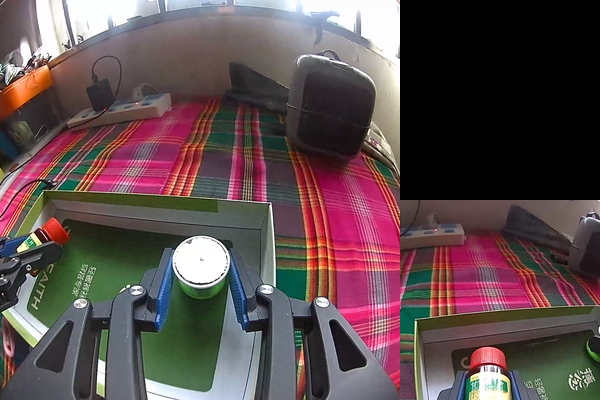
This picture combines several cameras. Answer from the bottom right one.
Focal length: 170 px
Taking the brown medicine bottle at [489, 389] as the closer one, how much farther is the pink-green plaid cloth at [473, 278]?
152 mm.

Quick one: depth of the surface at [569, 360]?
Roughly 164 mm from the viewpoint.

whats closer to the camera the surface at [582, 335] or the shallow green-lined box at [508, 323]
Closer: the shallow green-lined box at [508, 323]

